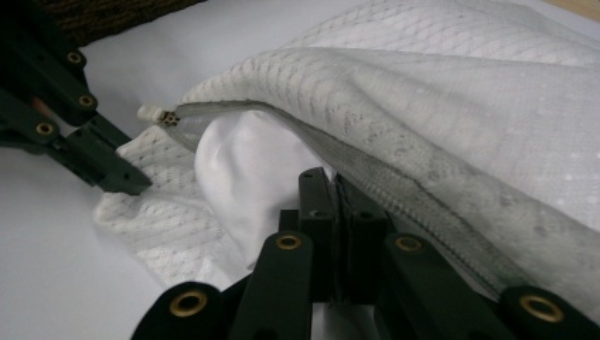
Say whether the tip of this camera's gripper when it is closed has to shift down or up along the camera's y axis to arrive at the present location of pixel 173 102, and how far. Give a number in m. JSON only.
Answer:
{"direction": "up", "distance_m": 0.051}

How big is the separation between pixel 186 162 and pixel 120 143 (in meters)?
0.030

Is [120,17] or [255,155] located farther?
[120,17]

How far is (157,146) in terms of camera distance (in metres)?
0.135

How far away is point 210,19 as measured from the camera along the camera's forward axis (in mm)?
263

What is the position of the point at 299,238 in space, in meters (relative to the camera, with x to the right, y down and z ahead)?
(0.000, 0.016, 0.070)

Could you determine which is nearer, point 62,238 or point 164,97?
point 62,238

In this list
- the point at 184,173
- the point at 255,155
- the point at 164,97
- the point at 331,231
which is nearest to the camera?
the point at 331,231

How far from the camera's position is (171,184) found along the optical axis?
0.148 metres

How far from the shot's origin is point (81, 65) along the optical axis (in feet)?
0.485

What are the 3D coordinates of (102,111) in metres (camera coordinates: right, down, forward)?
(-0.130, -0.039, 0.201)

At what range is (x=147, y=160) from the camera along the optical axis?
137 millimetres

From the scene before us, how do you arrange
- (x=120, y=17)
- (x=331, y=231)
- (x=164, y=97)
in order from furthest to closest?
(x=120, y=17) > (x=164, y=97) > (x=331, y=231)

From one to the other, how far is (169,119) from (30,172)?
103 millimetres

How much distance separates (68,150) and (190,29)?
163 millimetres

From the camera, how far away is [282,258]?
0.063m

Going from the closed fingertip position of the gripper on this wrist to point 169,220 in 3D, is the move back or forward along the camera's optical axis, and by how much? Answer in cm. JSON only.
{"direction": "forward", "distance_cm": 2.8}

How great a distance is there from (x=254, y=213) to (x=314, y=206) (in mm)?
38

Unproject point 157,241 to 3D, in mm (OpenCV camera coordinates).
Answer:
(-63, 32, 136)

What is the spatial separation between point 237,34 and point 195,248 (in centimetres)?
18.6

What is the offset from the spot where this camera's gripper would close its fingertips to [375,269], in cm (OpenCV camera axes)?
(1.0, 1.8, -3.8)

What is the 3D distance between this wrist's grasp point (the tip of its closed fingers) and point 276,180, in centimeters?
1.9

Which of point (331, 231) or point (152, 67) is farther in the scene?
point (152, 67)

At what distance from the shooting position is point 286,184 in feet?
0.388

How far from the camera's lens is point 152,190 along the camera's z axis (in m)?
0.149

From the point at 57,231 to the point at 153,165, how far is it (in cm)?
6.7

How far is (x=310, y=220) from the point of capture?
2.97 inches
